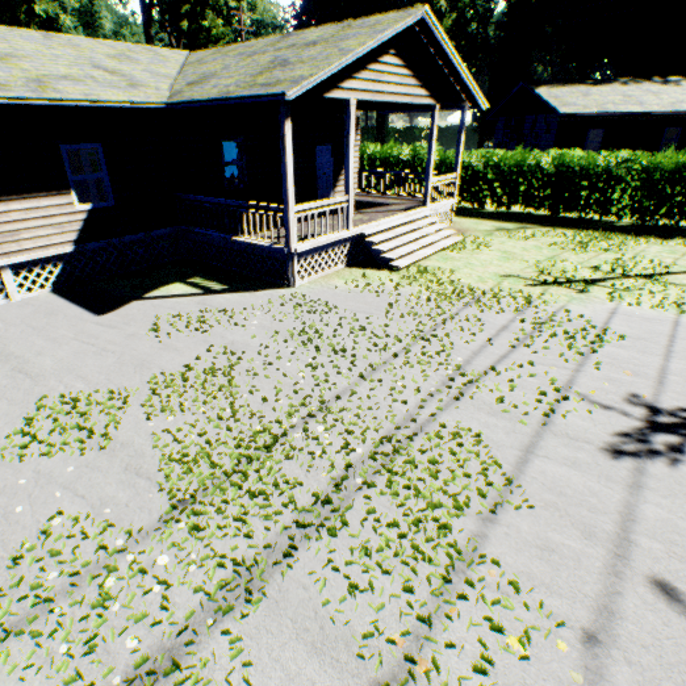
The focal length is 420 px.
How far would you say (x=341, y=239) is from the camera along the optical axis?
40.5ft

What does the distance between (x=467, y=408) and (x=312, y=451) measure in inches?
98.7

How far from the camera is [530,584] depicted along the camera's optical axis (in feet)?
13.1

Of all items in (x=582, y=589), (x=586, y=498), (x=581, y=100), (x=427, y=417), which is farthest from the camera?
(x=581, y=100)

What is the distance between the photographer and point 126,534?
14.2 feet

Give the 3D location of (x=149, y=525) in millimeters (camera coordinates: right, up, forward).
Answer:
(-2095, -1958, 4444)

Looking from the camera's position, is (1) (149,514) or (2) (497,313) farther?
(2) (497,313)

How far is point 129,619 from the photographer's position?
357cm

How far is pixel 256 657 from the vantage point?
3368mm

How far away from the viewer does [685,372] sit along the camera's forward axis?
746 centimetres

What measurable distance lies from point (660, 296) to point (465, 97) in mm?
10142

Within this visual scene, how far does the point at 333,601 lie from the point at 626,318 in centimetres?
890

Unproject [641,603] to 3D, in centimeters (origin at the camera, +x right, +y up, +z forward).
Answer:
(262, -229, 388)

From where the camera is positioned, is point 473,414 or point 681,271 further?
point 681,271

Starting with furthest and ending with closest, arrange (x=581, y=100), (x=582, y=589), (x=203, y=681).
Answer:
(x=581, y=100)
(x=582, y=589)
(x=203, y=681)

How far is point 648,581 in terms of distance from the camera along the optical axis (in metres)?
4.07

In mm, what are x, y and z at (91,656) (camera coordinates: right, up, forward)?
(-2038, -2530, 3322)

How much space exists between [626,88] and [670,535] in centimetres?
3539

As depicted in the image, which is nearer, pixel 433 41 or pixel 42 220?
pixel 42 220

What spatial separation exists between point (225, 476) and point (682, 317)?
10127 mm

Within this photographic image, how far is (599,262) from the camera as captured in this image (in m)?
13.4

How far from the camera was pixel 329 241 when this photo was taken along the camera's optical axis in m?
11.6

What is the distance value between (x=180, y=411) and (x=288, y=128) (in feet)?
22.5
